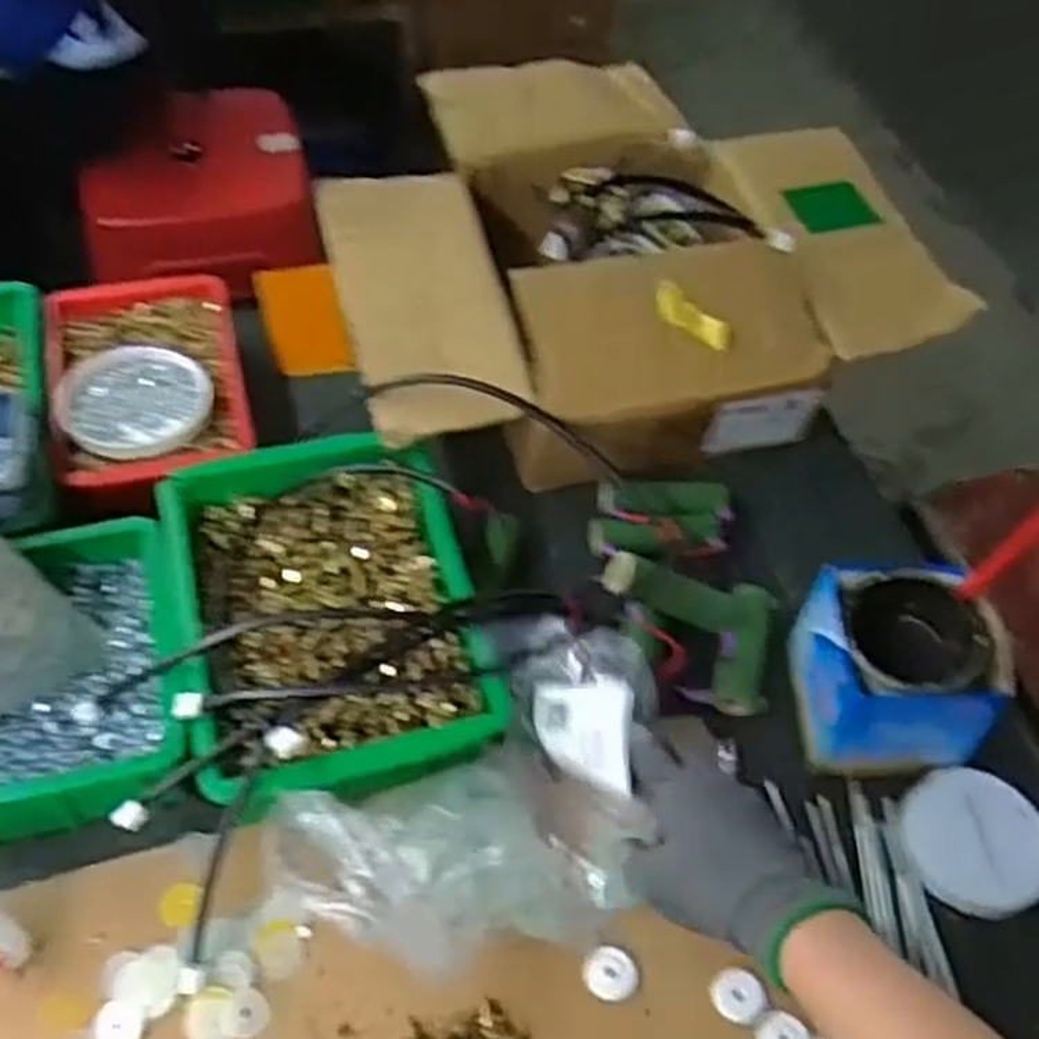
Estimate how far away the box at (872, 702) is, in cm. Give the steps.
Edge pixels: (789, 671), (1013, 671)
Physical span ≈ 14.2 cm
Apparent span = 1013 - 789 = 224 px
Focal length ≈ 1050 px
Distance from the camera = focal length × physical span / apparent span = 1050 × 14.2 / 224 = 66.6 cm
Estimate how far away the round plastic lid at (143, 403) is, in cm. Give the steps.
Edge pixels: (52, 402), (213, 402)
Physical span ≈ 11.7 cm
Apparent span = 213 - 52 = 161 px
Distance from the camera = focal length × physical span / apparent span = 1050 × 11.7 / 161 = 76.3 cm
